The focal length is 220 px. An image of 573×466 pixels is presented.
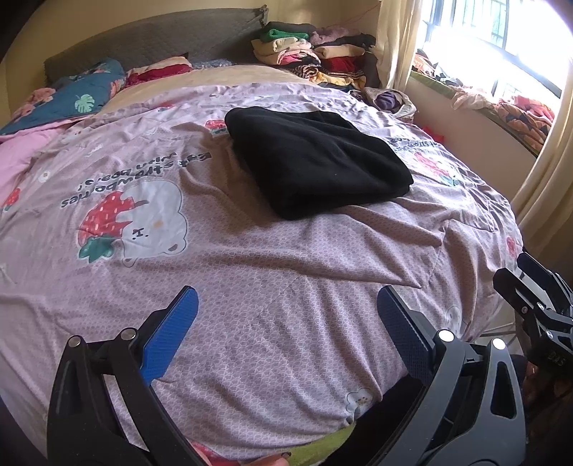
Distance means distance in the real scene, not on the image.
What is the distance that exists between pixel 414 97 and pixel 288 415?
2.08 m

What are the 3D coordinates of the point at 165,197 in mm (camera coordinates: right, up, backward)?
(-148, 39, -241)

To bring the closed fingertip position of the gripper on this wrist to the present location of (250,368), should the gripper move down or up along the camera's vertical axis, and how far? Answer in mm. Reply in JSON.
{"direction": "down", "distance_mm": 64}

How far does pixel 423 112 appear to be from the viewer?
137.3 cm

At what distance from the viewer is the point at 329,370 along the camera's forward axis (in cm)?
13.9

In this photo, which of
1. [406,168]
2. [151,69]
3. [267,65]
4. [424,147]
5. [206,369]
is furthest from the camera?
[267,65]

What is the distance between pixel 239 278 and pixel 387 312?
11.9cm

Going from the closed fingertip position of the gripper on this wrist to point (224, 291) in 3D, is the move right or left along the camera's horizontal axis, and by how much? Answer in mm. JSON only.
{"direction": "left", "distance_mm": 49}

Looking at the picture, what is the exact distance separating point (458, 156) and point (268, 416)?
189.2 cm

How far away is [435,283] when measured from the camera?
202 mm

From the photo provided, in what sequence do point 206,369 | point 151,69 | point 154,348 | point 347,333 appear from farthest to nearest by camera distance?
point 151,69 → point 347,333 → point 206,369 → point 154,348

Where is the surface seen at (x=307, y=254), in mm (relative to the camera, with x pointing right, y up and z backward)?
(19, -22, -191)

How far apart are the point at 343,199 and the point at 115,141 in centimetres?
46.2

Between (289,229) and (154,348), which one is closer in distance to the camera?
(154,348)

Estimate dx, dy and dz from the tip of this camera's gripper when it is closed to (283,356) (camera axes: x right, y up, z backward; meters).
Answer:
(-0.001, -0.059, -0.013)

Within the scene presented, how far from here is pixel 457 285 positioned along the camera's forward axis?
0.20m

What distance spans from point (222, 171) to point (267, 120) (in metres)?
0.10

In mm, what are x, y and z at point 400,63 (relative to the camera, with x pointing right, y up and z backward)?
(943, 1357, -1257)

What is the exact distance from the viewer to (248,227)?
213 millimetres

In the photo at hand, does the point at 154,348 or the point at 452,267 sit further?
the point at 452,267

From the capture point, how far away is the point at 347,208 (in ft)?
0.79

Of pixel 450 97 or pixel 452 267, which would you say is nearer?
pixel 452 267

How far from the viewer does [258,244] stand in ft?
0.65

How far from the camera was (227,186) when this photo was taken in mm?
255

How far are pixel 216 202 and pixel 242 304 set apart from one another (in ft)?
0.40

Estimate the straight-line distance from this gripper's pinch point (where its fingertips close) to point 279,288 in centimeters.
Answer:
4.7

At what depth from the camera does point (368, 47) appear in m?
1.40
